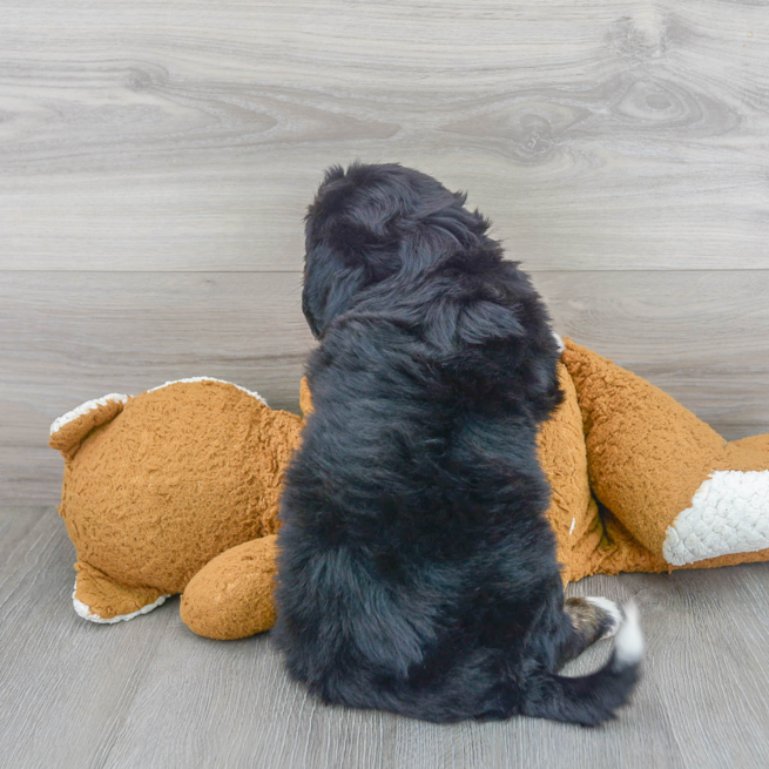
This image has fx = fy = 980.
Input: From where this photo was taken, how far away is the black puppy located at x=429, y=474 in m? A rough figure will do.
Output: approx. 0.47 m
Input: Give an estimate of the distance between the black puppy located at x=429, y=474 and the teddy bear located at x=595, y=463. Answer in m. A rough figure will do.
Output: approx. 0.17 m
Input: If I'm looking through this camera, how far away is the teddy bear located at x=595, y=463 in m? A rough figure will do.
Output: approx. 0.60 m
Input: Give me the range from the camera to the point at x=101, y=184. Answer in m. A rough figure will do.
Output: approx. 0.64 m
Input: What is the range offset of the point at x=66, y=296 behind the point at x=343, y=517 in m? A rough figure will do.
Output: approx. 0.19 m
Input: What's the camera's distance to the point at x=572, y=289 in m? A rough figure will do.
Output: approx. 0.66 m
Input: Now find how far the point at x=101, y=184 is from the point at x=572, y=289. Answer in m. A rough figure will do.
Output: approx. 0.32 m
